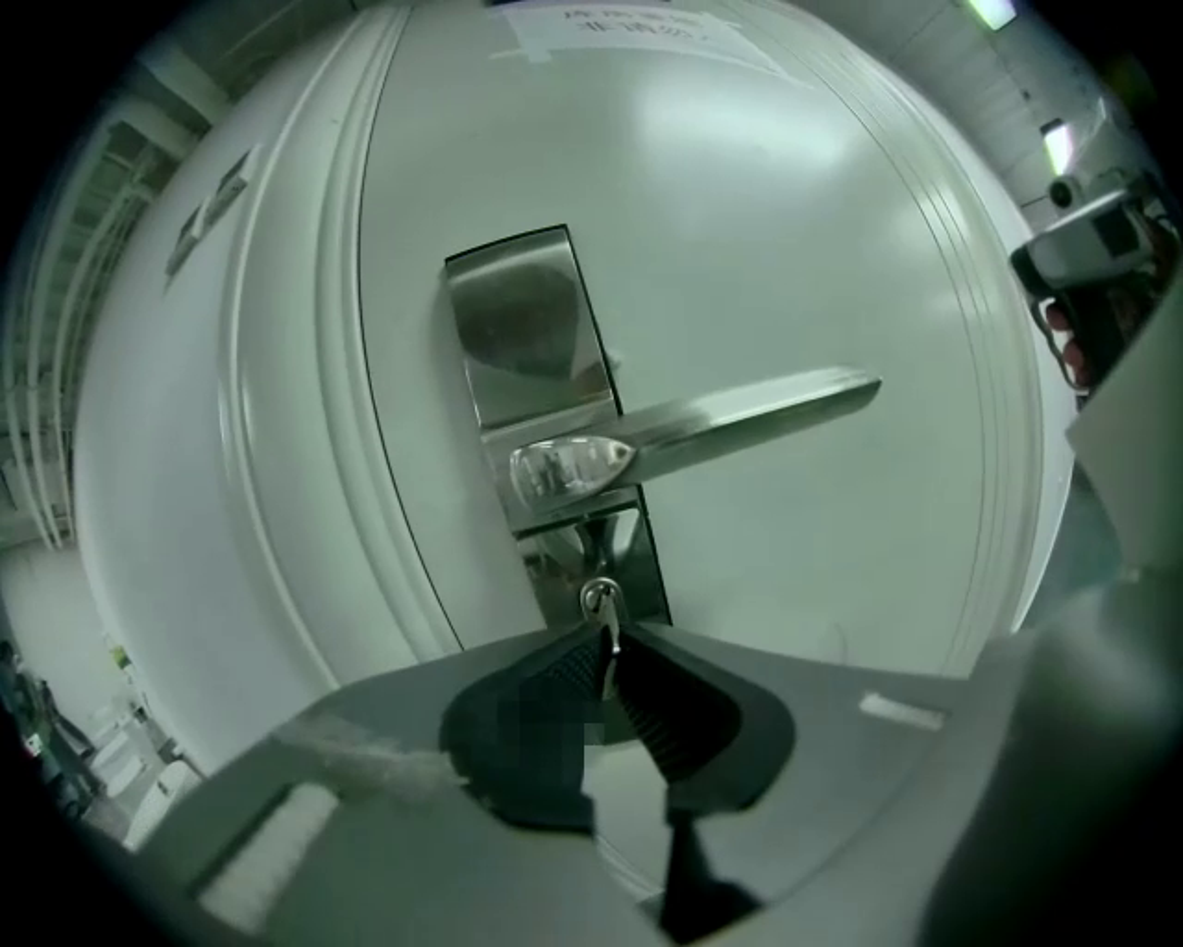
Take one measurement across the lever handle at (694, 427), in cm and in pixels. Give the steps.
True size ≈ 3.3 cm
Opposite edges: (686, 399), (705, 459)
Size in the image = √((705 - 686)² + (459 - 399)²) = 63 px
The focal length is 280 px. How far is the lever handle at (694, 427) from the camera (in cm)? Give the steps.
Distance = focal length · true size / size in the image = 280 · 3.3 / 63 = 14.7 cm
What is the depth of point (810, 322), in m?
0.135
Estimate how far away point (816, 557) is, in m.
0.153
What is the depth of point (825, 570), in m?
0.155
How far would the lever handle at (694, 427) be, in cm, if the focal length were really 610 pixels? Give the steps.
Distance = focal length · true size / size in the image = 610 · 3.3 / 63 = 32.0 cm
